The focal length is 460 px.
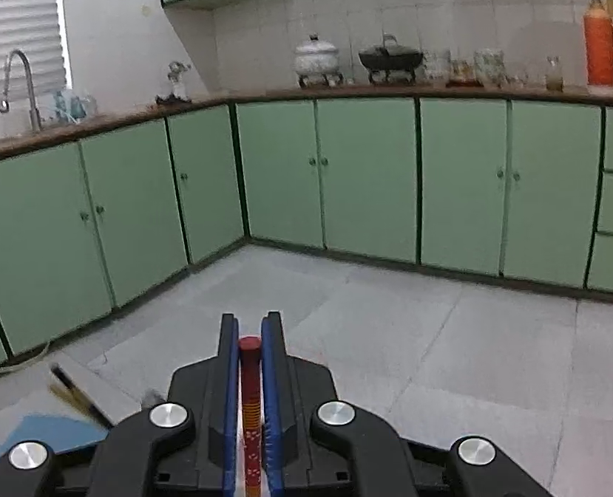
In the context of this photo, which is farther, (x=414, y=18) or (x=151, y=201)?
(x=414, y=18)

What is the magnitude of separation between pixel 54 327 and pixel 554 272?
1.93 m

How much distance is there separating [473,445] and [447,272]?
1934 millimetres

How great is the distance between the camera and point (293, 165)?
6.878 feet

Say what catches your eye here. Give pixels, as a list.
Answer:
- red-topped chopstick (250,416)

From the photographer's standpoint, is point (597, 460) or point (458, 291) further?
point (458, 291)

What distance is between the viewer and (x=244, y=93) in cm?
224.0

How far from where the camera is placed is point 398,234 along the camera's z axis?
6.362 ft

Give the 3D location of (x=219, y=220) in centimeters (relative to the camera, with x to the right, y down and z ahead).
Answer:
(-42.7, -13.7, 220.4)

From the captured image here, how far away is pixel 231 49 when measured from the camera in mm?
2672

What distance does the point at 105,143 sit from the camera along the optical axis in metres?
1.56

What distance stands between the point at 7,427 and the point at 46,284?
1.817 ft

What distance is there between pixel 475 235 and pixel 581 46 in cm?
103.7

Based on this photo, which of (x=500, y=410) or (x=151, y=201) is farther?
(x=151, y=201)

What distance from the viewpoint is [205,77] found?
2676 millimetres

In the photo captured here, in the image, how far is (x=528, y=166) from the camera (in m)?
1.53

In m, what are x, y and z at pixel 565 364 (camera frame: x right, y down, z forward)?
(0.844, 0.385, 1.267)

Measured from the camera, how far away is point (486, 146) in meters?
1.59
